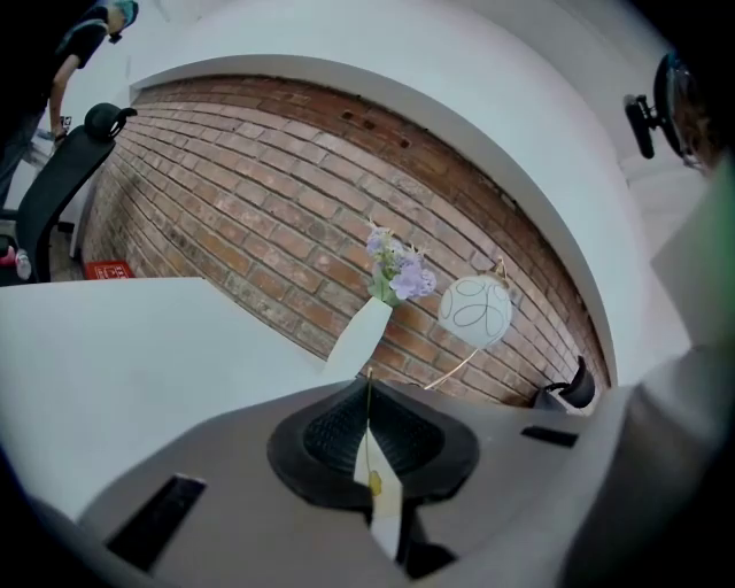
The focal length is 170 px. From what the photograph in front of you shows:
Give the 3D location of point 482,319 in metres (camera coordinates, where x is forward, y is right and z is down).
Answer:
(0.236, 0.177, 0.040)

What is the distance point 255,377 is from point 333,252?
316mm

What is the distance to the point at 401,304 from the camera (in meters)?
0.437

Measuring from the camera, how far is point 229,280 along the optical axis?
0.399m

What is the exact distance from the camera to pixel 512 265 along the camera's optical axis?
1.484 ft

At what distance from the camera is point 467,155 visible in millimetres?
367

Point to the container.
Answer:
[389, 523]

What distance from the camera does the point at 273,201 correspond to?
392 mm

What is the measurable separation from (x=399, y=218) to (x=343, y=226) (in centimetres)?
14.1

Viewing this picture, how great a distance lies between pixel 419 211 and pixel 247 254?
1.531ft

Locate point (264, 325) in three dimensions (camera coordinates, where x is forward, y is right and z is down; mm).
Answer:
(410, -268, 83)

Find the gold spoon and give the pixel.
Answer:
[374, 484]

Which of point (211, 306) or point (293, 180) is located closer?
point (211, 306)

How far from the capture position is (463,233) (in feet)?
1.420

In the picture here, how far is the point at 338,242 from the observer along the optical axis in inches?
16.27

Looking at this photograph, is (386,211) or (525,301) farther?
(525,301)

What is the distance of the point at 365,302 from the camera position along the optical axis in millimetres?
430

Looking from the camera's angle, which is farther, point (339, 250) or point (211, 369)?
point (339, 250)

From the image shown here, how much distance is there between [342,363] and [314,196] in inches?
15.83
